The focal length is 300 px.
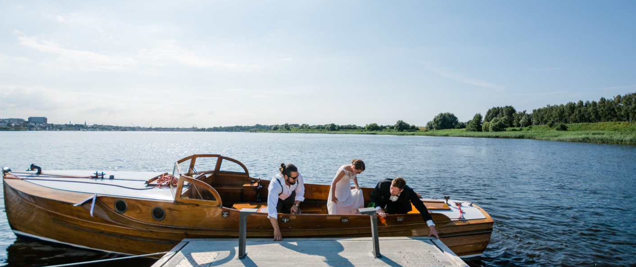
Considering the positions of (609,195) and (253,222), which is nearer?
(253,222)

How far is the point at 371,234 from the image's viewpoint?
5.92 metres

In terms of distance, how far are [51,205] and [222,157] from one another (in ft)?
11.8

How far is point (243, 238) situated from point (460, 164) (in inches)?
930

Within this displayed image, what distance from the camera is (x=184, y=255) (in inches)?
186

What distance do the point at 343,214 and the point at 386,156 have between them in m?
25.8

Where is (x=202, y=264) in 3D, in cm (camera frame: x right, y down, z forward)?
(-173, 196, 444)

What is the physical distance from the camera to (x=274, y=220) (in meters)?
5.13

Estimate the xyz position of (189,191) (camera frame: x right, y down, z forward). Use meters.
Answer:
(-2.82, 1.28, 6.54)

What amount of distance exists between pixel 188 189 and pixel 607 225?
1261cm

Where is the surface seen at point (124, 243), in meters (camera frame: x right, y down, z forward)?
(-3.84, 2.19, 5.87)

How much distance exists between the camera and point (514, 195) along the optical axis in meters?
13.5

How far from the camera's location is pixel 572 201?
12659 mm

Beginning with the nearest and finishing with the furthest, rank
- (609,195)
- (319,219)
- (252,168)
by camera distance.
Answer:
1. (319,219)
2. (609,195)
3. (252,168)

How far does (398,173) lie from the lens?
19783mm

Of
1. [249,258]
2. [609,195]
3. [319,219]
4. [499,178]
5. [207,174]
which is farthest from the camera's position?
[499,178]

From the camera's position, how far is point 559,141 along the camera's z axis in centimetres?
5335

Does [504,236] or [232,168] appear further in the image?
[232,168]

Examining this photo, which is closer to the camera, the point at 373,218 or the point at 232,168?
the point at 373,218

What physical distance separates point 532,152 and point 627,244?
1217 inches

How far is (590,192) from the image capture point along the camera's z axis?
1436cm

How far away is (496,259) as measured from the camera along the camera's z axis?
23.4ft

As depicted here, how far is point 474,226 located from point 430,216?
1204 mm
